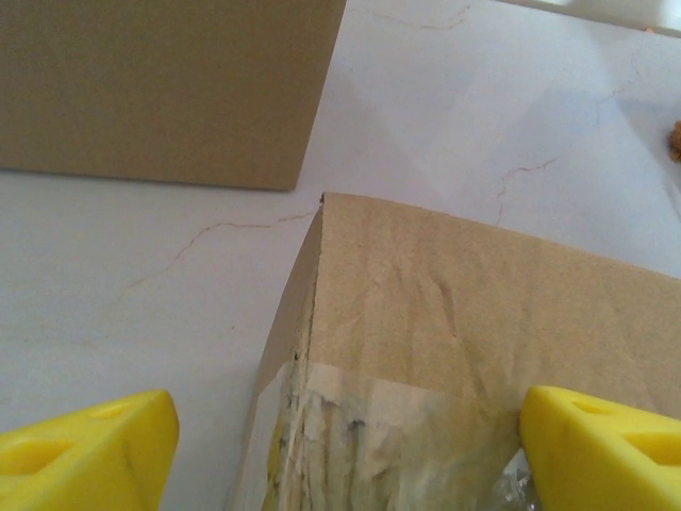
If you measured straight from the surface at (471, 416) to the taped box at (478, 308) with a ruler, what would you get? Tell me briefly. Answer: Around 2.6cm.
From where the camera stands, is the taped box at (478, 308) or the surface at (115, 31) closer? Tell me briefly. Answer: the taped box at (478, 308)
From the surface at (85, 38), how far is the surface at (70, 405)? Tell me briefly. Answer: Around 16.1cm, point to point.
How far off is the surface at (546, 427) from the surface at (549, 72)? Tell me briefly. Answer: Straight line: 43.6cm.
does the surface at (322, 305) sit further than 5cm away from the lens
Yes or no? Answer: Yes.
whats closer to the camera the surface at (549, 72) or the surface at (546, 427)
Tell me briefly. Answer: It looks like the surface at (546, 427) is nearer.
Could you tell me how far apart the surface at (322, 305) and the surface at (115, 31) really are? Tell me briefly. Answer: I get 14.8cm.
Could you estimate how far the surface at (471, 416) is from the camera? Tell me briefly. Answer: Close to 9.3cm.
